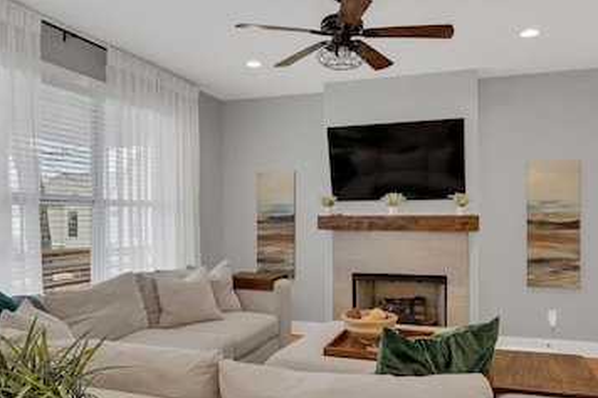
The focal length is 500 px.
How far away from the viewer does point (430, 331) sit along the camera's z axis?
10.3 ft

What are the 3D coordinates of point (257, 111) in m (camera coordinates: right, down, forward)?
(-0.48, -1.01, 5.94)

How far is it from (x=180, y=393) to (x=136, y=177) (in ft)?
10.7

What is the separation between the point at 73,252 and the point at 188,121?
181cm

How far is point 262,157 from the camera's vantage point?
5.90 metres

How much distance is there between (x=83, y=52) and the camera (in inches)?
160

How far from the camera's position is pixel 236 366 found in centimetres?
152

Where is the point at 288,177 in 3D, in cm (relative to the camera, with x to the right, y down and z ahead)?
(-12, -24, 575)

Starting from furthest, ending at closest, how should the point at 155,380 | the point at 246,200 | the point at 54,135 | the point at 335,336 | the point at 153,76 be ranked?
the point at 246,200, the point at 153,76, the point at 54,135, the point at 335,336, the point at 155,380

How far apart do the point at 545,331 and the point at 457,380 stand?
401cm

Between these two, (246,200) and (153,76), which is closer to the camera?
(153,76)

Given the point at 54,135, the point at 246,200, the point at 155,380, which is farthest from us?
the point at 246,200

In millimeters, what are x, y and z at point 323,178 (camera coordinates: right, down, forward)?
(275, -215, 5602)

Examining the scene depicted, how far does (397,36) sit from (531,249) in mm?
2868

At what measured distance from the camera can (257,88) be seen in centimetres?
546

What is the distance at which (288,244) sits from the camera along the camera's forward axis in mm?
5730

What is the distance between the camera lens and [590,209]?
4680 millimetres

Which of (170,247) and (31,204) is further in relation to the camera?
(170,247)

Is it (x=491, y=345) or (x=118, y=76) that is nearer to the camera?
(x=491, y=345)

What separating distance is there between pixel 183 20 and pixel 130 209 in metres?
1.71

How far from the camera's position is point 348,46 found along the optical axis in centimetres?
315

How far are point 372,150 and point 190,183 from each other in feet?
6.16

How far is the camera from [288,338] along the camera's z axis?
4.42 metres
